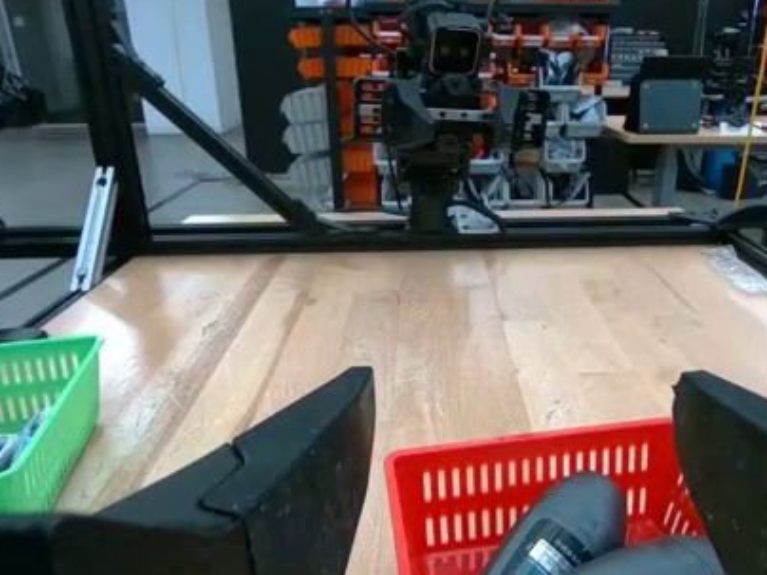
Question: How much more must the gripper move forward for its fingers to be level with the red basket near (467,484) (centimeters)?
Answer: I'd say 14.7 cm.

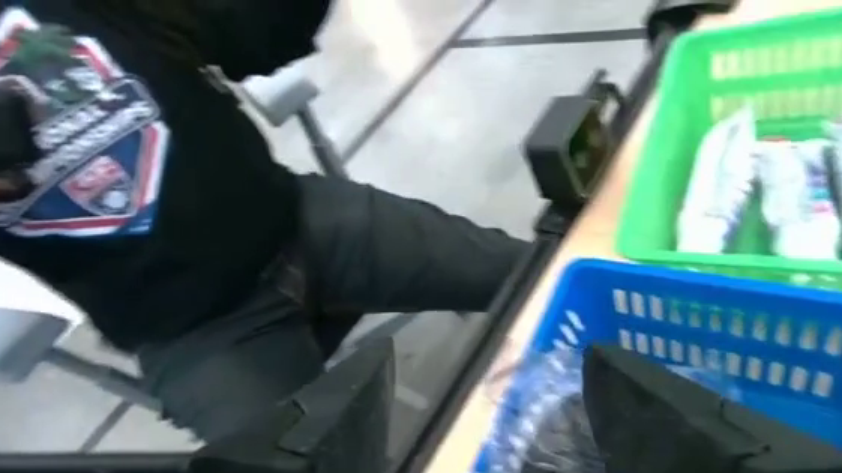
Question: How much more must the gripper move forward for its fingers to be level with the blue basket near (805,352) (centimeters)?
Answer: I'd say 4.9 cm.

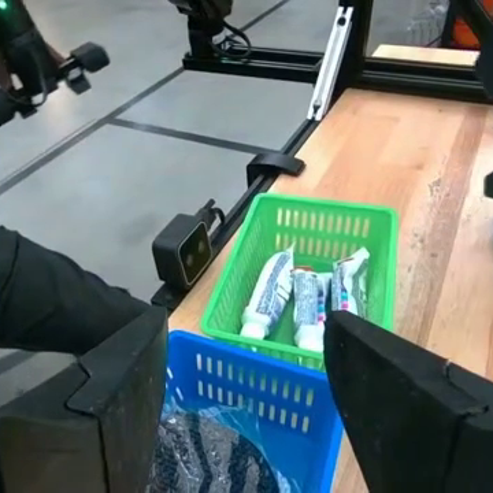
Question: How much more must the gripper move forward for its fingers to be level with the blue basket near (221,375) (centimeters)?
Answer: I'd say 13.2 cm.

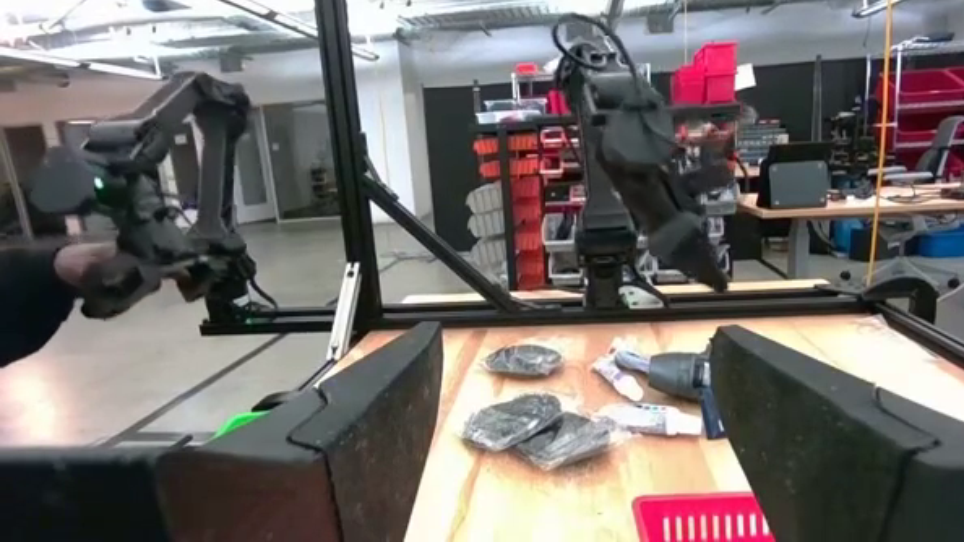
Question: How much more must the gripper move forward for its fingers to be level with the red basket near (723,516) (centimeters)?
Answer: I'd say 12.4 cm.

